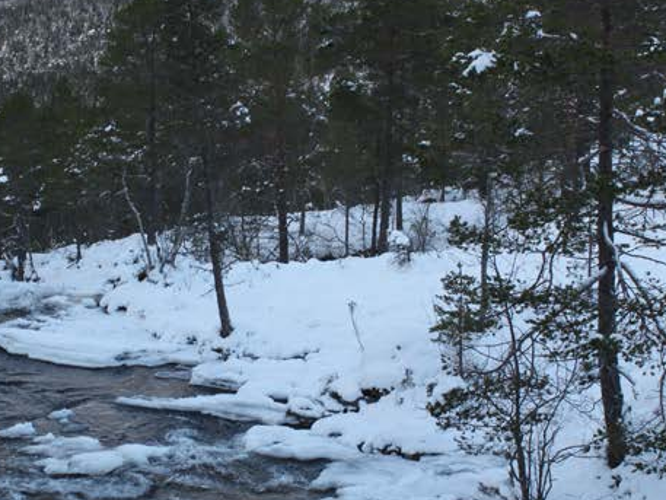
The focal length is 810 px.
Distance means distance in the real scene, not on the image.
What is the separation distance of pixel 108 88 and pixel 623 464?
80.1 feet

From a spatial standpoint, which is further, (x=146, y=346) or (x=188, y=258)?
(x=188, y=258)

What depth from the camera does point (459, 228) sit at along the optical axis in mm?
12636

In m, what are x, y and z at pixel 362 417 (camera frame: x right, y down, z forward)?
(0.60, 3.66, 17.71)

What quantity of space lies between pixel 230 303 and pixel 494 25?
14.9 metres

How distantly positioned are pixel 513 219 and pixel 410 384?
725cm

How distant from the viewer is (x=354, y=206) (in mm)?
42618

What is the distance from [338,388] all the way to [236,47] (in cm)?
1008

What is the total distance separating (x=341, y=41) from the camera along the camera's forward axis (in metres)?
26.3

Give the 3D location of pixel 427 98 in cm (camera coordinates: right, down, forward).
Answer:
(332, -551, 3108)

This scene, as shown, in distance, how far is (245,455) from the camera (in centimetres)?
1597

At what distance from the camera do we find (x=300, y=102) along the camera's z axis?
98.8 feet

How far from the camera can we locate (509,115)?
12.9 metres

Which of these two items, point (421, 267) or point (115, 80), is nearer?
point (421, 267)

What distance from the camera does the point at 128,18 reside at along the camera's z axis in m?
29.0

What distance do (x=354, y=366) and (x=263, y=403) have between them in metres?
2.50

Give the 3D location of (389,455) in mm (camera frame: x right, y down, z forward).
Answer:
(1096, 4081, 16153)

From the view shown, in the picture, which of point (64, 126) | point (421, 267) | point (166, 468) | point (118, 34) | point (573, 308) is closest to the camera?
point (573, 308)

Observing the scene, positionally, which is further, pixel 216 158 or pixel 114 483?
pixel 216 158

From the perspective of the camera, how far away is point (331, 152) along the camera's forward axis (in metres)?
33.5

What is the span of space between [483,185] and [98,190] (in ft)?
92.8

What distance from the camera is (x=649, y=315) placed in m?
12.0

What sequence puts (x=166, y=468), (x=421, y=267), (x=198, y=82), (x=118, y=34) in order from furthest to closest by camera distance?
(x=118, y=34)
(x=421, y=267)
(x=198, y=82)
(x=166, y=468)
